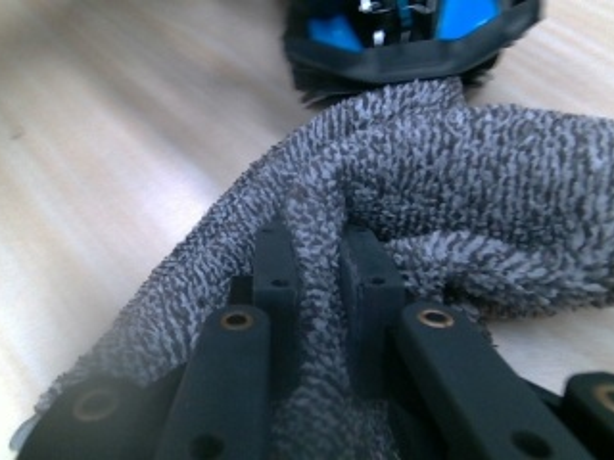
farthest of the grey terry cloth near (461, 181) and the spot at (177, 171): the spot at (177, 171)
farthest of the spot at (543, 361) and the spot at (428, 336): the spot at (543, 361)
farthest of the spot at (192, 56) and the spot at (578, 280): the spot at (192, 56)
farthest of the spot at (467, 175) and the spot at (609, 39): the spot at (609, 39)
